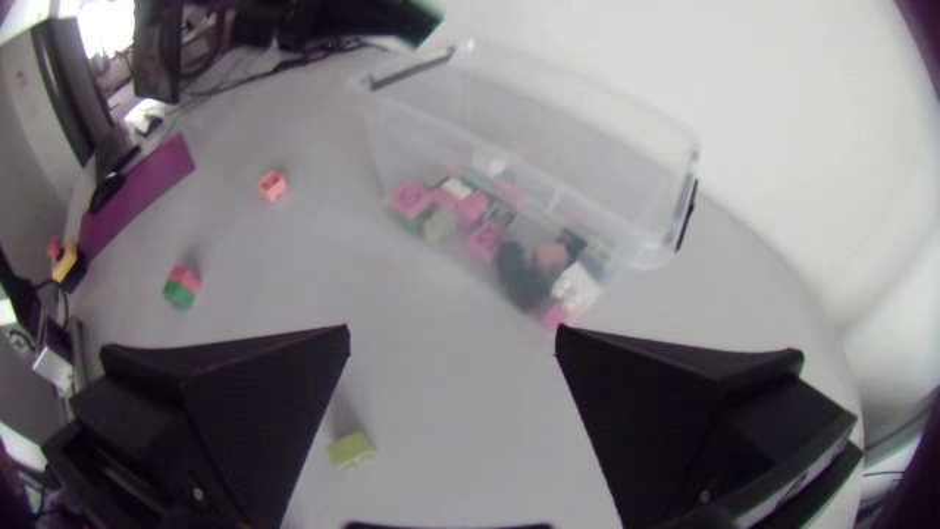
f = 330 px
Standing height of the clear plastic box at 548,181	0.180 meters
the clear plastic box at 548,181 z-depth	0.173 meters
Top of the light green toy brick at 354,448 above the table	0.031 meters
